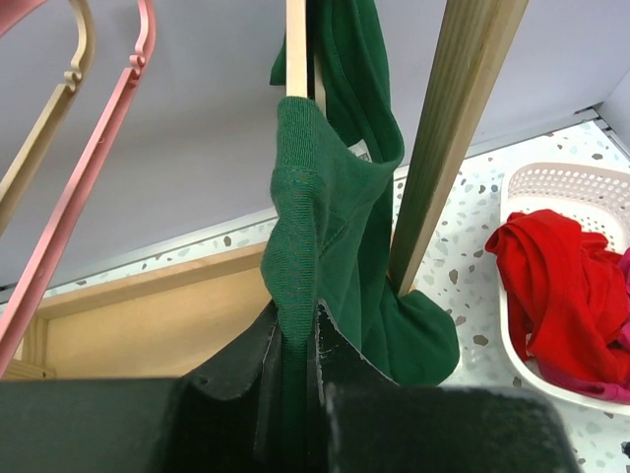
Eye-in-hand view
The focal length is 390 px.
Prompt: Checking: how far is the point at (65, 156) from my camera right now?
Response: 0.473 m

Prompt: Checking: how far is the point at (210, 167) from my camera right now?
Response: 0.571 m

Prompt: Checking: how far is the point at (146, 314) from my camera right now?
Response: 0.592 m

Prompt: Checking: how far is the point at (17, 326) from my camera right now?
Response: 0.215 m

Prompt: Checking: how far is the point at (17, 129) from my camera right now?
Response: 0.424 m

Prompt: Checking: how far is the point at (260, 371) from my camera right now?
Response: 0.077 m

